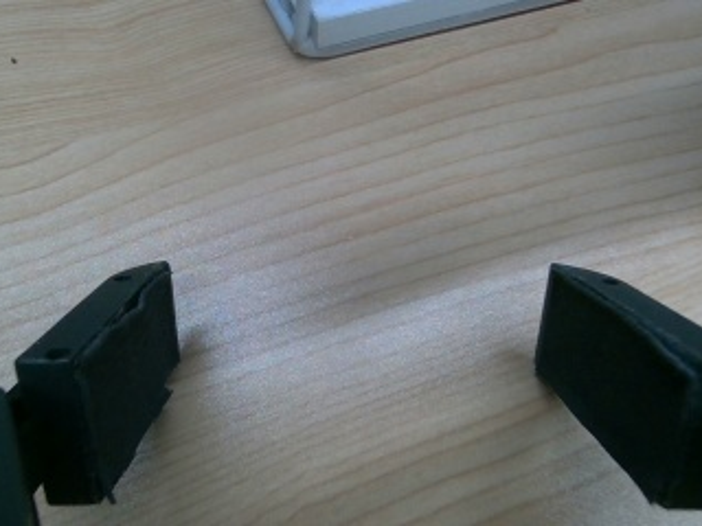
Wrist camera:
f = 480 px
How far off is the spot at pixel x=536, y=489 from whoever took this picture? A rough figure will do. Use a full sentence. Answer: The range from the camera to the spot at pixel x=536, y=489 is 0.09 m.
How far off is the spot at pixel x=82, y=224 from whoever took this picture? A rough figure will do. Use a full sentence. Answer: The range from the camera to the spot at pixel x=82, y=224 is 0.11 m.
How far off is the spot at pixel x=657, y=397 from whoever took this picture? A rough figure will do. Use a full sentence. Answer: The range from the camera to the spot at pixel x=657, y=397 is 0.07 m.
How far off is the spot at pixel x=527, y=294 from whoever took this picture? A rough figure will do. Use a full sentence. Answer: The range from the camera to the spot at pixel x=527, y=294 is 0.12 m.
